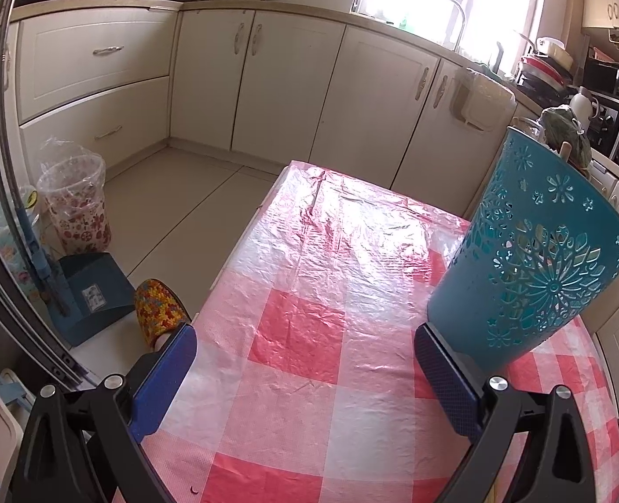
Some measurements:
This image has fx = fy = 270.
the lined bin at <75, 203> depth (from camera)	48.4 cm
additional distance the blue dustpan at <90, 298> beyond the point at <365, 382>	37.3 cm
further back: the teal perforated holder at <535, 249> or the red-checked tablecloth at <306, 350>	the red-checked tablecloth
the point at <229, 394> depth	12.3 cm
the point at <426, 244> z-depth	28.4 cm
nearer of the point at <173, 100> and the point at <369, 393>	the point at <369, 393>
the point at <244, 394> depth	12.5 cm
